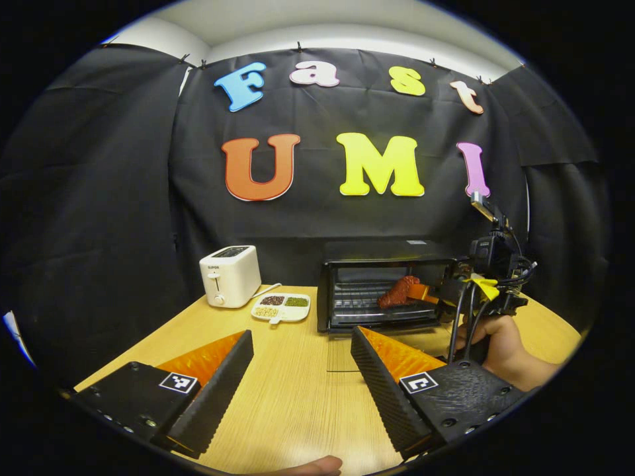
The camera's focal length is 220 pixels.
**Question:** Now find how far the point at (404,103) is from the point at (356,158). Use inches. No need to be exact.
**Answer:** 16 inches

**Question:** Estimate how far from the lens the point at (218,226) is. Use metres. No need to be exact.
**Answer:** 0.76 metres

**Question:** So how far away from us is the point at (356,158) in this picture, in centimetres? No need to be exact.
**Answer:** 74 centimetres

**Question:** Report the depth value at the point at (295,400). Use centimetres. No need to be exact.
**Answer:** 23 centimetres

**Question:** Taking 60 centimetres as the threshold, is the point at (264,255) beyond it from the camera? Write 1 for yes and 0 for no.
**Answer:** 1

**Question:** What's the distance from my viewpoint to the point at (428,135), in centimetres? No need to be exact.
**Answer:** 71 centimetres

